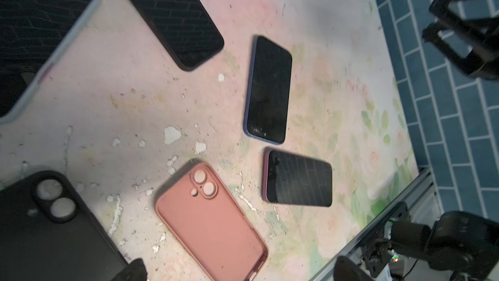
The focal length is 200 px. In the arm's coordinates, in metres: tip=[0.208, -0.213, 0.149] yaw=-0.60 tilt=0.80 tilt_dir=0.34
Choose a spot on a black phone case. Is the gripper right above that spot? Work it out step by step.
Black phone case: at (40, 264)
Where the gripper would land: (169, 222)
Gap right in the picture ≈ -0.098 m
Gap up in the picture ≈ -0.020 m
Picture right, in the arm's axes = (cos(yaw), sin(yaw)) = (cos(-0.60), sin(-0.60)) = (0.825, -0.565)
Picture up, in the arm's axes = (-sin(yaw), cos(yaw)) = (0.565, 0.825)
Move = gap right · picture right + gap up · picture up = -0.098 · (0.825, -0.565) + (-0.020) · (0.565, 0.825) = (-0.092, 0.039) m
Goal = tip + move = (0.208, -0.213) + (-0.092, 0.039) = (0.116, -0.174) m
Distance to move = √((-0.092)² + 0.039²) = 0.100 m
Lined up (within 0.02 m)? 0.100 ≥ 0.02, so no
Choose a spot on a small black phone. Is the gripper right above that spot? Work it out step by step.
Small black phone: at (297, 177)
Where the gripper would land: (169, 222)
Gap right in the picture ≈ 0.189 m
Gap up in the picture ≈ 0.046 m
Picture right, in the arm's axes = (cos(yaw), sin(yaw)) = (cos(-0.60), sin(-0.60)) = (0.825, -0.565)
Picture up, in the arm's axes = (-sin(yaw), cos(yaw)) = (0.565, 0.825)
Move = gap right · picture right + gap up · picture up = 0.189 · (0.825, -0.565) + 0.046 · (0.565, 0.825) = (0.182, -0.069) m
Goal = tip + move = (0.208, -0.213) + (0.182, -0.069) = (0.390, -0.282) m
Distance to move = √(0.182² + (-0.069)²) = 0.195 m
Lined up (within 0.02 m)? 0.195 ≥ 0.02, so no
